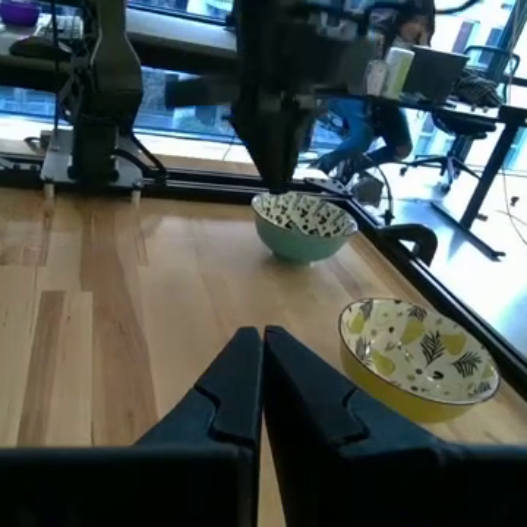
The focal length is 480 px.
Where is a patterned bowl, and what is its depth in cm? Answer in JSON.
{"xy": [309, 217], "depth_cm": 58.6}
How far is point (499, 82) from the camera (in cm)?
359.5
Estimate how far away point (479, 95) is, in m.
2.740
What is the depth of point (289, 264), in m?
0.547
